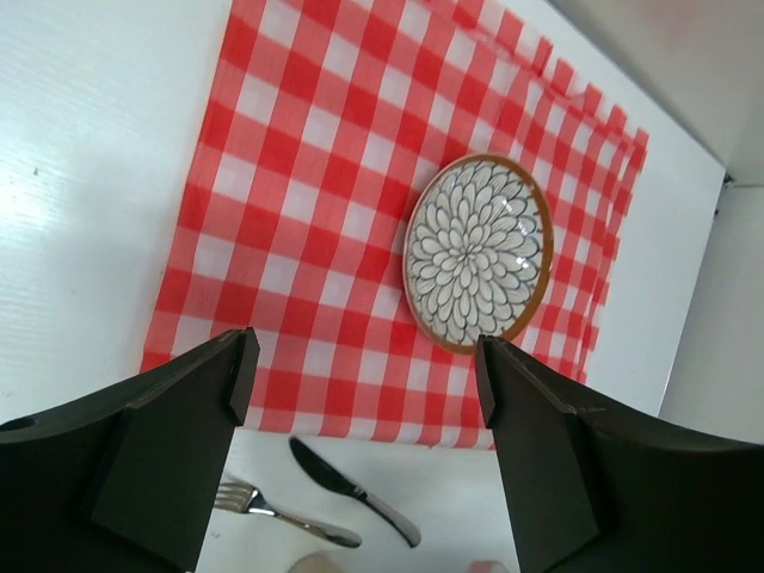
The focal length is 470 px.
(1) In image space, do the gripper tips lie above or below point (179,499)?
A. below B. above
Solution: B.
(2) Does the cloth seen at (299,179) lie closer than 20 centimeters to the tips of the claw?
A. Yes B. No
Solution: B.
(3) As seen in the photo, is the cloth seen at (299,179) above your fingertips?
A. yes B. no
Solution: A.
